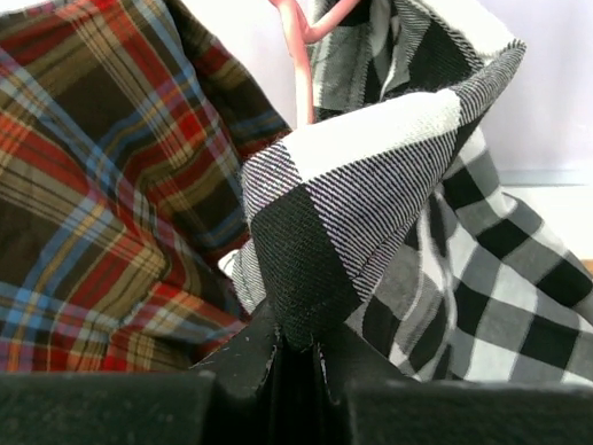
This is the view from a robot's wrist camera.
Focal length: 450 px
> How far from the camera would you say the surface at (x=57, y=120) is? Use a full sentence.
The surface at (x=57, y=120) sits 10.9 in from the camera.
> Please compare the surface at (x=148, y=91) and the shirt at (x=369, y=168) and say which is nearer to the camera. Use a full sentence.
Of the two, the surface at (x=148, y=91) and the shirt at (x=369, y=168), the one nearest the camera is the shirt at (x=369, y=168).
